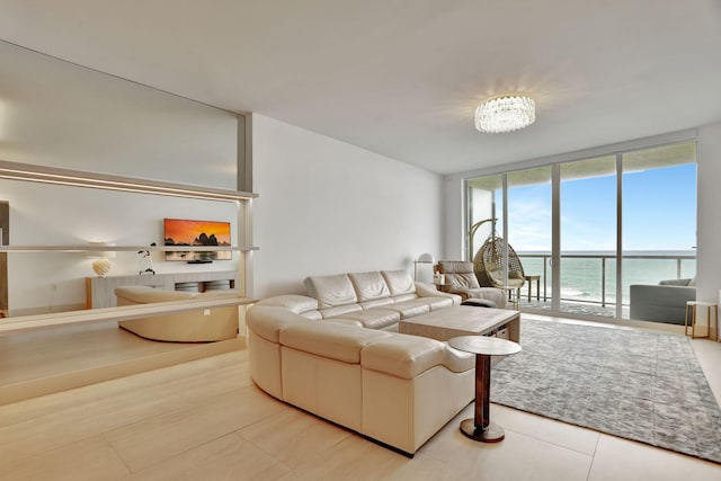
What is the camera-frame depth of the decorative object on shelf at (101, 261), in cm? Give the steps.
Opposite edges: (101, 241), (101, 276)
Real size across the view ≈ 36.0 cm
Size in pixels = 276 - 241 = 35 px
Focal length ≈ 340 px
Depth = focal length · real size / size in pixels = 340 · 36.0 / 35 = 349.7 cm
